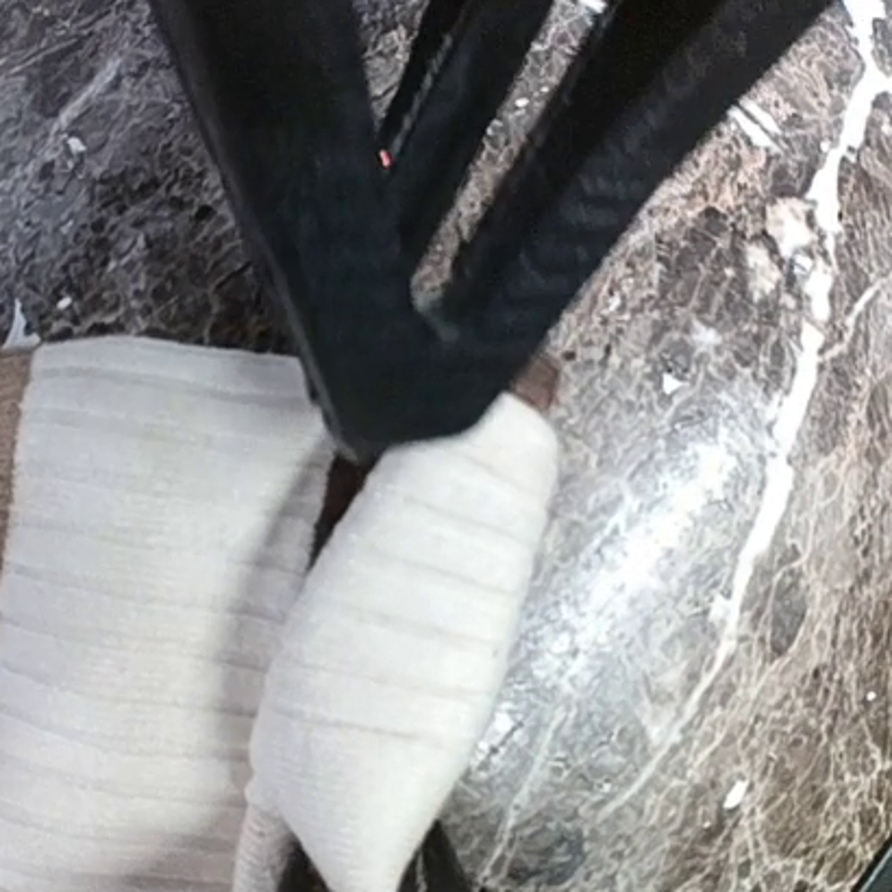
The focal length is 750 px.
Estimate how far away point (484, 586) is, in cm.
8.2
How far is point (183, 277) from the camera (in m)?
0.111
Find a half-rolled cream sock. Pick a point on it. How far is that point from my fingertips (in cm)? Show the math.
Where the fingertips would meet: at (371, 841), depth ~ 9.0 cm
Half-rolled cream sock: at (386, 675), depth ~ 7.9 cm
Forward = object depth - fingertip depth = 7.9 - 9.0 = -1.1 cm
Right of the fingertips ~ 0.1 cm
Down from the fingertips ~ -2.7 cm
Total distance = sqrt(forward**2 + right**2 + down**2) = sqrt((-1.1)**2 + 0.1**2 + (-2.7)**2) = 2.9 cm
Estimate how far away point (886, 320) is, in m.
0.122
